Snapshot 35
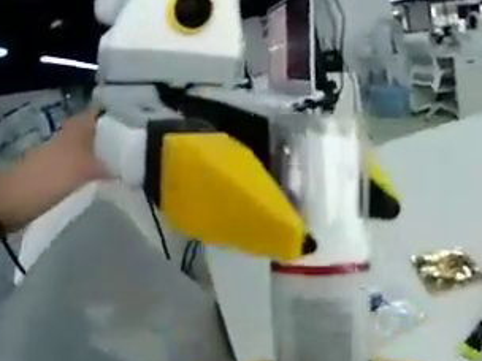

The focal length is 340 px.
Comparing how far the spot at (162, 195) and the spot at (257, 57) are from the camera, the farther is the spot at (257, 57).
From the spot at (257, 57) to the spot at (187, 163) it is 5.2 m.
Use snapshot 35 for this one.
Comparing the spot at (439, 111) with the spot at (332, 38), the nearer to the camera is the spot at (439, 111).
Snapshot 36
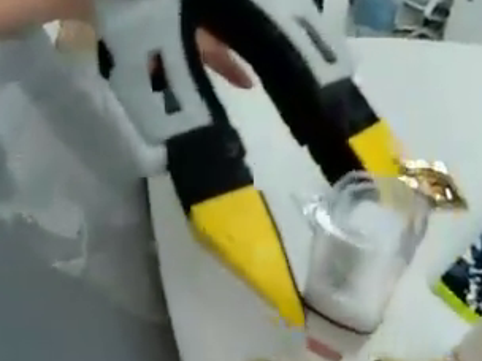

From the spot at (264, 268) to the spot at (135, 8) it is 0.1 m.
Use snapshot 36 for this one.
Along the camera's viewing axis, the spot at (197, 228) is 0.1 m out.
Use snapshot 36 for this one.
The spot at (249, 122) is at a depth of 0.4 m.
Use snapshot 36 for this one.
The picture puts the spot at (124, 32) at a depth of 0.1 m.
